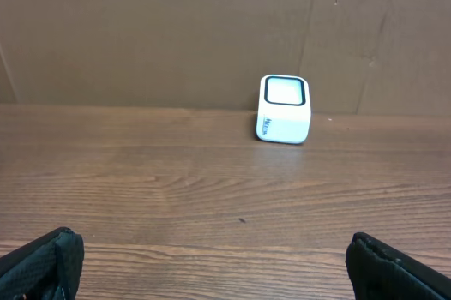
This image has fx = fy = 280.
Q: What gripper opening do I need for the scanner at pixel (285, 109)?
a) 231 millimeters
b) 143 millimeters
c) 89 millimeters
A: c
